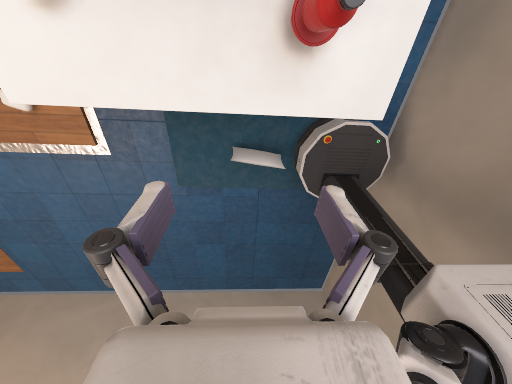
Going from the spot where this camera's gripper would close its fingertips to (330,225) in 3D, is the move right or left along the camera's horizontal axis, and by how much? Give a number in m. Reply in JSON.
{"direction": "right", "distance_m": 0.050}

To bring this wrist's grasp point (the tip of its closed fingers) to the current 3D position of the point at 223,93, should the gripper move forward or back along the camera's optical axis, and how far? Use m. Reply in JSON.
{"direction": "forward", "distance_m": 0.456}

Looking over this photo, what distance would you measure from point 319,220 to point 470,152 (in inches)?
50.20

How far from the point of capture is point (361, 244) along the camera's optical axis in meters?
0.096

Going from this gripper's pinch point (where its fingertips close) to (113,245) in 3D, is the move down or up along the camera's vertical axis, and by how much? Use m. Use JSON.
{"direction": "down", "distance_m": 0.018}

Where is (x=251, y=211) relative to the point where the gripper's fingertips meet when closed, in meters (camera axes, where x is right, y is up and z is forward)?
(-0.034, -0.171, 1.690)

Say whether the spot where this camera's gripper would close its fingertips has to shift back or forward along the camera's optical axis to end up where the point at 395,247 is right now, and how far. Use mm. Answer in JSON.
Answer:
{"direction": "back", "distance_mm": 45}

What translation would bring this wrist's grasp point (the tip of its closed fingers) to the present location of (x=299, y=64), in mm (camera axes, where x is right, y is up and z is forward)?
(126, 354, 422)

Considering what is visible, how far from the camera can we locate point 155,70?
0.553 meters

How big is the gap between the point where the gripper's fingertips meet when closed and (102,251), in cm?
8.0

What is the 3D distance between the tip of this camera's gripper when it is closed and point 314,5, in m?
0.416

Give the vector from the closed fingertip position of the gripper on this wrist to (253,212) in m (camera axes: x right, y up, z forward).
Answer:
(-0.017, -0.181, 1.698)

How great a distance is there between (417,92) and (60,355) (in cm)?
370.6

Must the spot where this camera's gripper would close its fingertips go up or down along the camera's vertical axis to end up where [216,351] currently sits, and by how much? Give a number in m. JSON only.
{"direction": "down", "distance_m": 0.032}

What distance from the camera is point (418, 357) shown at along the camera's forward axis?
0.371 metres

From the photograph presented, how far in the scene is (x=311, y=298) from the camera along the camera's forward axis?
257.1 cm

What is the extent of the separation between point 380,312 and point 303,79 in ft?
5.757

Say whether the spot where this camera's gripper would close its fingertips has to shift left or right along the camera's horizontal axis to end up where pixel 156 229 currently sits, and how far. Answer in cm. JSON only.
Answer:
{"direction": "left", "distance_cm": 4.8}

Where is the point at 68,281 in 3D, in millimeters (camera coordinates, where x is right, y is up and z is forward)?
(-2132, -1018, 2313)

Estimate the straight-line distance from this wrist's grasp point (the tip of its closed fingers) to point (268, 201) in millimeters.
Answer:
1639
